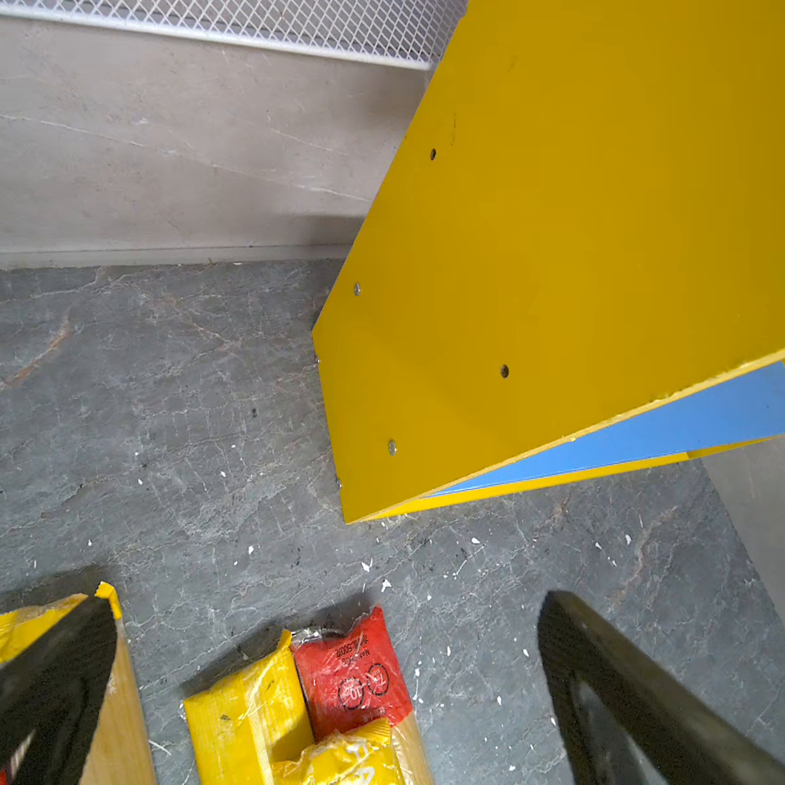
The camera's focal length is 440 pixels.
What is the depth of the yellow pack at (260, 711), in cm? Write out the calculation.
Physical size ≈ 8.6 cm
Edge pixels: (189, 726), (304, 702)
Apparent size = sqrt((304 - 189)^2 + (726 - 702)^2) = 117 px
Depth = focal length * physical size / apparent size = 440 * 8.6 / 117 = 32.3 cm
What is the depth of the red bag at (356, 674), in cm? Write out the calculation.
Physical size ≈ 8.1 cm
Edge pixels: (303, 691), (397, 662)
Apparent size = sqrt((397 - 303)^2 + (691 - 662)^2) = 98 px
Depth = focal length * physical size / apparent size = 440 * 8.1 / 98 = 36.4 cm
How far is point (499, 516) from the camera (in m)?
0.48
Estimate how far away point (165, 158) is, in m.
0.41
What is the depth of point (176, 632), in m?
0.36
